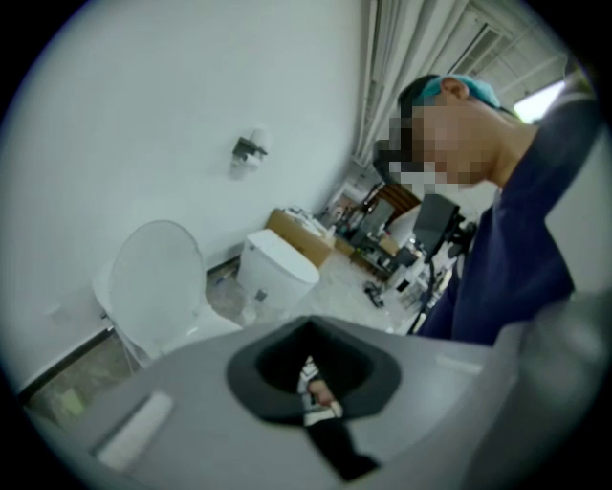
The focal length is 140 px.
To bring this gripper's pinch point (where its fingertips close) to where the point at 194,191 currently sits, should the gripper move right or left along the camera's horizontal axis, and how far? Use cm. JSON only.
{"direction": "left", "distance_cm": 54.2}

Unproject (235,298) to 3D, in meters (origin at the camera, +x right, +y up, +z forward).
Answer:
(-0.600, -0.437, 1.078)

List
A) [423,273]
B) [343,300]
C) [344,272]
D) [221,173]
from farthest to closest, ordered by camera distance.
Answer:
[423,273] → [344,272] → [343,300] → [221,173]

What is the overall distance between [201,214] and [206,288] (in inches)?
24.91

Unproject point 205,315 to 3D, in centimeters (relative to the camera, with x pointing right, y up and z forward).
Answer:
(-46.3, -31.5, 52.8)

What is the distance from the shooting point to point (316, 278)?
115.9 cm

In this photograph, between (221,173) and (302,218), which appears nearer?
(221,173)

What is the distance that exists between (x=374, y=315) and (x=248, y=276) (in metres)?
2.13

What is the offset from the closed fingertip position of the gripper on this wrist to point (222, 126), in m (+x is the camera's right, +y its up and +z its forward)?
(-0.372, 0.558, 0.342)

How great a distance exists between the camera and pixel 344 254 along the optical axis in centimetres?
382.4

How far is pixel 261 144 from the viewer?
2.078ft

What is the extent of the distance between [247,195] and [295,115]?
65.1 centimetres

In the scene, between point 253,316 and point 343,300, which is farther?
point 343,300

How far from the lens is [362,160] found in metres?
3.31

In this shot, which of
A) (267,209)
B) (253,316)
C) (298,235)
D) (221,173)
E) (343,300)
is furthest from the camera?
(343,300)

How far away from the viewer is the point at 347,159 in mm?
3066

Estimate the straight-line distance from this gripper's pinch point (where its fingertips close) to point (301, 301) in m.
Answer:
1.53

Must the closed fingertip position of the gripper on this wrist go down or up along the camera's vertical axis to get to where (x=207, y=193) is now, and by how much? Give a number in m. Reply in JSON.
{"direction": "up", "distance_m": 0.320}

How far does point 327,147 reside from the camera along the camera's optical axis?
1647 millimetres

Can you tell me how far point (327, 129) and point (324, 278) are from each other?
201.1 centimetres

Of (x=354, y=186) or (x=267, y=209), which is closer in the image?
(x=267, y=209)

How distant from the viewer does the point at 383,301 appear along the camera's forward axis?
9.298 feet

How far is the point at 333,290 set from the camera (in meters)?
2.10

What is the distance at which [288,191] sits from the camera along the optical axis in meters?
1.56

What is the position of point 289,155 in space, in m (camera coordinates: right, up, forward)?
(-0.157, 0.746, 1.072)

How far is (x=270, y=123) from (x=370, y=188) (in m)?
4.34

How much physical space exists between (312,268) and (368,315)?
1538 millimetres
